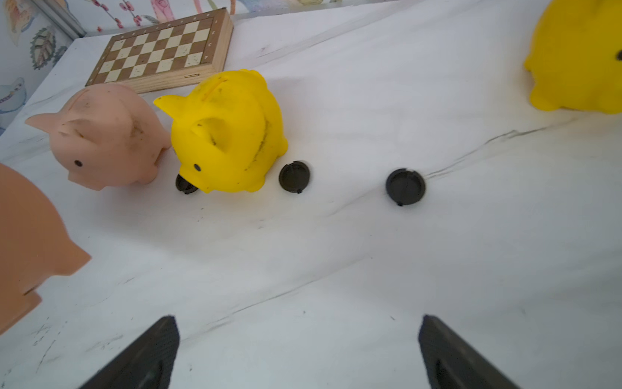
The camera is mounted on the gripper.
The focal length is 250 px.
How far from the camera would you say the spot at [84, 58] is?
494 mm from the camera.
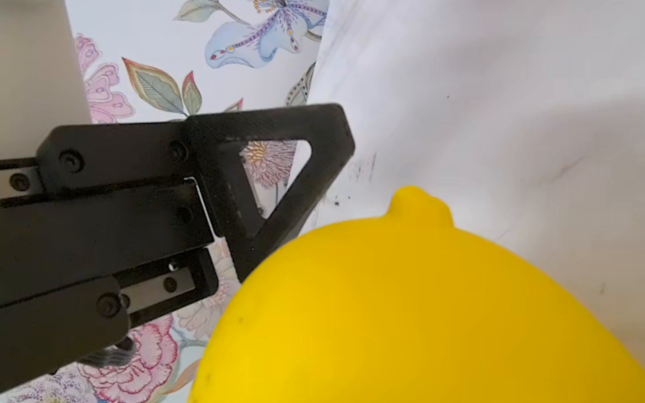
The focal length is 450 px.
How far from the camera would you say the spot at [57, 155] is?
138 mm from the camera.
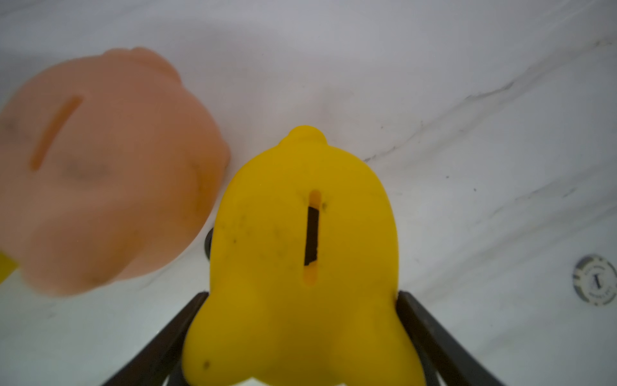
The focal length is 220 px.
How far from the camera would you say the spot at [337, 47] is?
196 mm from the camera.
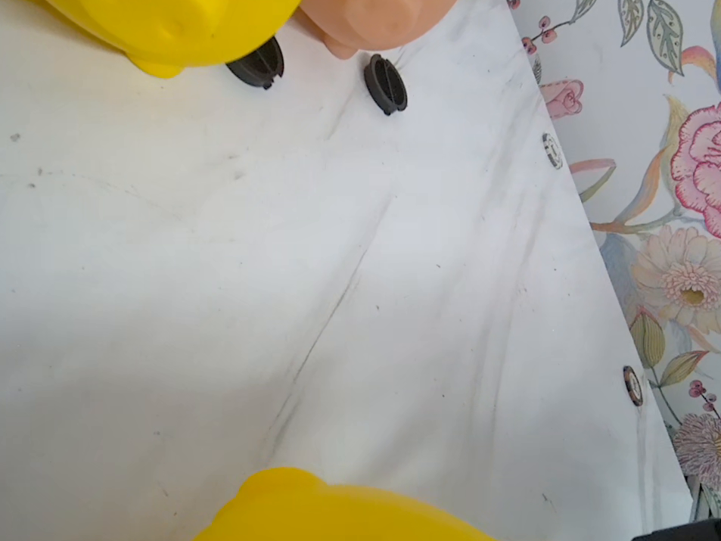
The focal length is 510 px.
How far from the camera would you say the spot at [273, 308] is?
196 mm from the camera.
